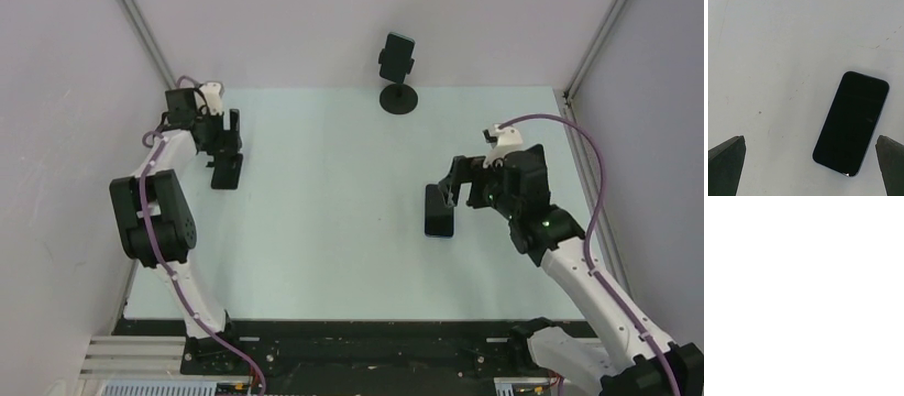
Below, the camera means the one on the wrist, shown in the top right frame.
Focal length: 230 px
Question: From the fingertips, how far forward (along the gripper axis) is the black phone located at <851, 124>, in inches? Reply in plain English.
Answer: The axial distance from the jaws to the black phone located at <851, 124> is 4.6 in.

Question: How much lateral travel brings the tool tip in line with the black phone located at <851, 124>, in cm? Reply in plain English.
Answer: Compared with the fingertips, the black phone located at <851, 124> sits off to the side by 5.8 cm to the right.

